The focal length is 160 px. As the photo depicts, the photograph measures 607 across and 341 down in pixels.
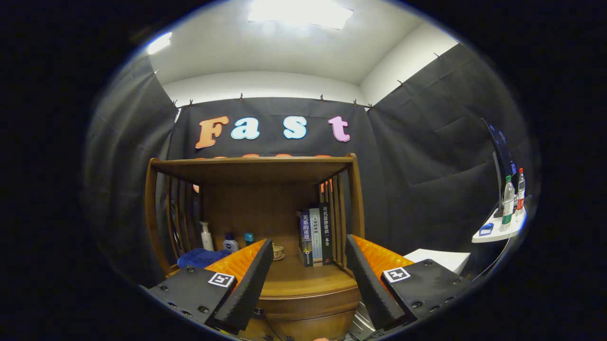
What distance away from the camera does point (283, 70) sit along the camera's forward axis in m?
1.908

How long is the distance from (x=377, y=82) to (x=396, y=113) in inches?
45.10

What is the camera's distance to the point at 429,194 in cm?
80.3

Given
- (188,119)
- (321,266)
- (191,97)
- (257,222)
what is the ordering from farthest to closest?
(191,97) → (188,119) → (257,222) → (321,266)

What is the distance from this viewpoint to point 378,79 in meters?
1.690

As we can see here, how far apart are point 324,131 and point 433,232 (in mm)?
1253

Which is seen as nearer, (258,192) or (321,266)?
(321,266)

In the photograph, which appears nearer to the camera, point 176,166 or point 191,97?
point 176,166

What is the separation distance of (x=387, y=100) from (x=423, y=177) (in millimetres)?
957

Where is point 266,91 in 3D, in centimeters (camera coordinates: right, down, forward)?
(-54.6, -127.4, 168.0)

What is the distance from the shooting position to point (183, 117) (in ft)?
3.174

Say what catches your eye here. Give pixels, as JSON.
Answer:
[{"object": "brown wooden cabinet", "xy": [303, 295]}]

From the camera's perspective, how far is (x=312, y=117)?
130.9cm

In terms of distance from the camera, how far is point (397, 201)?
1.067 m

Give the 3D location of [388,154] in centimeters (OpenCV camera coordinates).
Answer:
(70.2, -22.3, 121.8)

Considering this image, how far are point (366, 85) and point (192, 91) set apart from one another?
2700 millimetres

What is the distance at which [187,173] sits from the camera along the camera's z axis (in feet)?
1.214

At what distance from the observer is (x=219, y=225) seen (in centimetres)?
57.3
